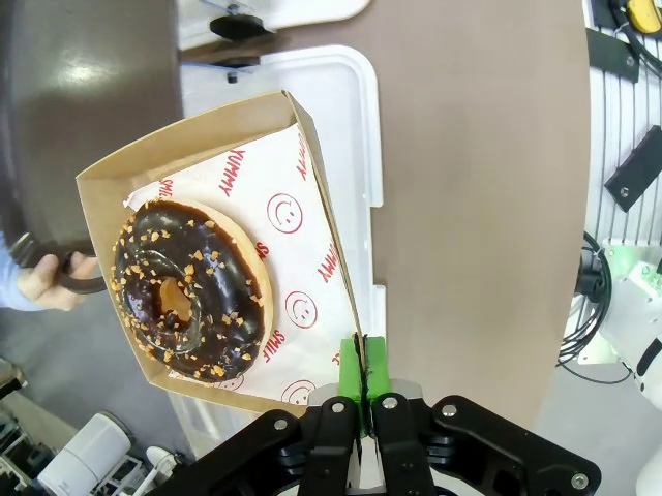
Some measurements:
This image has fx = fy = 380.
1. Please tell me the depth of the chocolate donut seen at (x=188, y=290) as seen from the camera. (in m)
I'd estimate 0.147 m.
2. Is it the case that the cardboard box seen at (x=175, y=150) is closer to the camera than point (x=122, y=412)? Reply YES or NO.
YES.
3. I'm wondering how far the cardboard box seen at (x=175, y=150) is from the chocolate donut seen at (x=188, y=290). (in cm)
~6.4 cm
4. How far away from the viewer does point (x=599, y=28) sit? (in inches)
It's 15.1 in away.
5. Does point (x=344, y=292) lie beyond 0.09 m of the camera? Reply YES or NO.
YES.
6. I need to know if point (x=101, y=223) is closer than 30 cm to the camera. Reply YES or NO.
YES.
